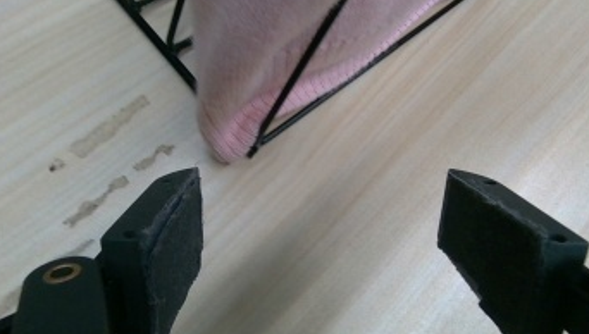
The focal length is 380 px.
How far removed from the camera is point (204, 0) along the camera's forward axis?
0.314 ft

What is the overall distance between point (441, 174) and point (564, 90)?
95 millimetres

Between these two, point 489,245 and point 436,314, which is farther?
point 436,314

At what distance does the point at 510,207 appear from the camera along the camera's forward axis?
0.259 ft

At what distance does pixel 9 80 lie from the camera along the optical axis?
16.7 centimetres

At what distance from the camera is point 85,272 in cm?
6.5

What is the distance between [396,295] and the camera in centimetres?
15.5

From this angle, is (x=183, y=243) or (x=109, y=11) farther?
(x=109, y=11)

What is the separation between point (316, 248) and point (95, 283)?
10.5 cm

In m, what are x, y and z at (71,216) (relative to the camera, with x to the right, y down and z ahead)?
(-0.090, 0.020, 0.149)

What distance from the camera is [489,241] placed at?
8.3cm

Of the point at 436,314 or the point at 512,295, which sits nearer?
the point at 512,295

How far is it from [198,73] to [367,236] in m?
0.10

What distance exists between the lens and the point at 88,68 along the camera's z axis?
0.17 meters

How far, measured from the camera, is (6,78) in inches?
6.57

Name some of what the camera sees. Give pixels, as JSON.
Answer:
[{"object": "cloth", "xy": [286, 42]}]

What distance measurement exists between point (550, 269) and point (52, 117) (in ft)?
0.60

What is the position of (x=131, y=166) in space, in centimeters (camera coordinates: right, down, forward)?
(-7.0, 0.0, 15.9)
